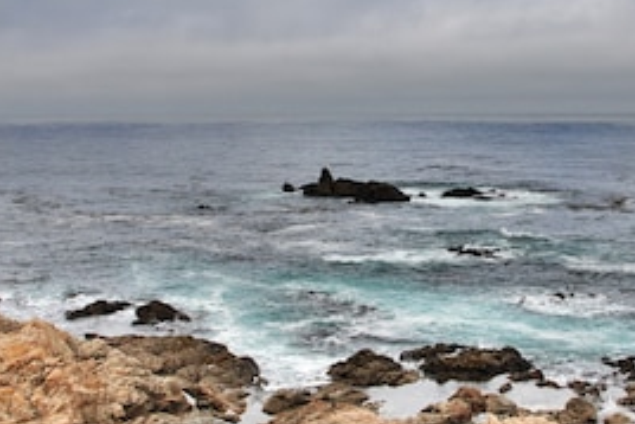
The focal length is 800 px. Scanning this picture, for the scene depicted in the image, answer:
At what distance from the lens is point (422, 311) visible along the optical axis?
1449 inches

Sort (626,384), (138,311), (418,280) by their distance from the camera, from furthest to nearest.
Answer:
(418,280), (138,311), (626,384)

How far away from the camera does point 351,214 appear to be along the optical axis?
66.4m

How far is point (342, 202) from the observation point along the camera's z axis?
73853 mm

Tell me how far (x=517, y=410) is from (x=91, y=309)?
21.0 metres

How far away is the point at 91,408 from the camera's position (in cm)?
2154

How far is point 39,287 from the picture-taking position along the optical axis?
42.6m

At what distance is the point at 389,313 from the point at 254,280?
957cm

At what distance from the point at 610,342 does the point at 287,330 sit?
527 inches

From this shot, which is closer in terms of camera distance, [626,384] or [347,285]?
[626,384]

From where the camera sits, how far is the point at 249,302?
3884 cm

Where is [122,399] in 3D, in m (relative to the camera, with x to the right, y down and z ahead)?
(-5.26, 5.11, 22.02)

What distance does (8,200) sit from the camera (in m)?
80.9

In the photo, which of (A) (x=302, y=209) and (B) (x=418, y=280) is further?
(A) (x=302, y=209)

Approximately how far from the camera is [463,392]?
81.2ft

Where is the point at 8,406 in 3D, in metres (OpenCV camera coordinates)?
(-7.73, 4.91, 20.63)

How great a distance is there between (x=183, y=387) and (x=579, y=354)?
15097mm

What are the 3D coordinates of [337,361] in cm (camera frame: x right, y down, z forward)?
(80, 561, 2974)

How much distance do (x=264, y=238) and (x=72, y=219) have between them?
770 inches

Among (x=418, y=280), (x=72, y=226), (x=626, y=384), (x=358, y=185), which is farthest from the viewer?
(x=358, y=185)

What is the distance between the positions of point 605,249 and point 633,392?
25384 millimetres

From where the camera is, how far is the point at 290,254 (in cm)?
4987

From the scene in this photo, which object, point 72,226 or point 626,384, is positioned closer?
point 626,384
